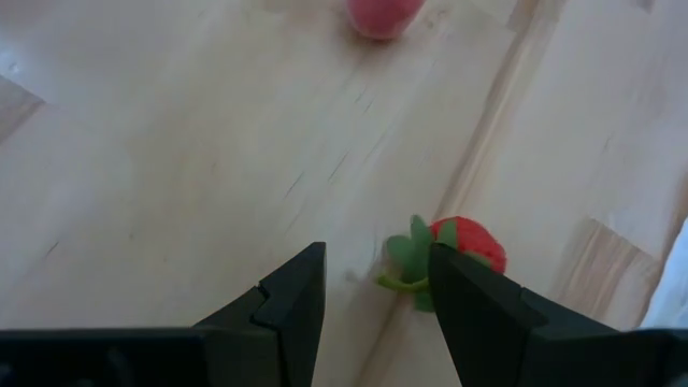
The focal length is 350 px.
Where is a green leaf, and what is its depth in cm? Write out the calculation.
Location: (400, 243)
Edges: (399, 235), (399, 266)
Size in pixels = 266 - 235 = 31 px
Physical size ≈ 1.1 cm
Distance = focal length · physical size / size in pixels = 350 · 1.1 / 31 = 12.4 cm
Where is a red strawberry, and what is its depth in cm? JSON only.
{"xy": [478, 242], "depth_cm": 11.4}
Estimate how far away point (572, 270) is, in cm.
13.5
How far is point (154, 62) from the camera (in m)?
0.128
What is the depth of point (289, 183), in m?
0.124
